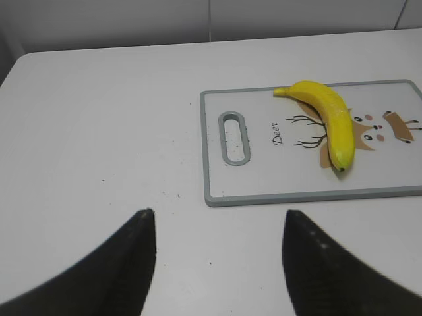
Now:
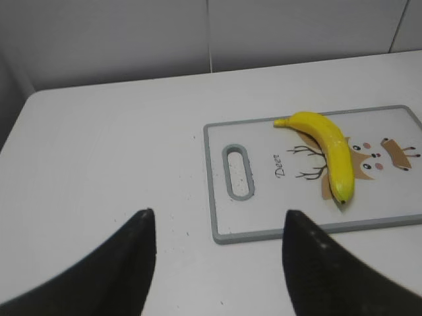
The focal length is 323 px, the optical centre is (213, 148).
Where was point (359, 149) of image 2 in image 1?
[360, 120]
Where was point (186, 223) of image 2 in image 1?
[178, 186]
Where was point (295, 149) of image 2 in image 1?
[294, 118]
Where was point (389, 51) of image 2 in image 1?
[394, 28]
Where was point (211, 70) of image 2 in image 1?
[210, 39]
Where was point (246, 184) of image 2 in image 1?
[242, 150]
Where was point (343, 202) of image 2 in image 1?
[342, 169]
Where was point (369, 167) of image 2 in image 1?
[370, 138]
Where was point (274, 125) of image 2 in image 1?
[274, 94]
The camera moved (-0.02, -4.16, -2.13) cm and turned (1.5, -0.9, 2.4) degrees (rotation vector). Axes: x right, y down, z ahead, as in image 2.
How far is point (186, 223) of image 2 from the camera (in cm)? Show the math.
Match in image 1: (178, 186)
Lens distortion: small
Without the rotation = (178, 186) rotated by (-1.5, 0.9, -2.4) degrees = (185, 196)
Shift in y = 196 - 223 = -27 px
Pixels from centre = 196 - 148 = 48 px
Depth = (focal length * move down - pixels from centre * move ahead) / shift = (323 * (-4.16) - 48 * (-2.13)) / (-27) = (-1343.68 - (-102.24)) / (-27) = -1241.44 / (-27) = 46.0 cm
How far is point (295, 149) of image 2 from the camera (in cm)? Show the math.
Match in image 1: (294, 118)
Lens distortion: small
Without the rotation = (294, 118) rotated by (-1.5, 0.9, -2.4) degrees = (298, 123)
Shift in y = 123 - 149 = -26 px
Pixels from centre = 123 - 148 = -25 px
Depth = (focal length * move down - pixels from centre * move ahead) / shift = (323 * (-4.16) - (-25) * (-2.13)) / (-26) = (-1343.68 - 53.25) / (-26) = -1396.93 / (-26) = 53.7 cm
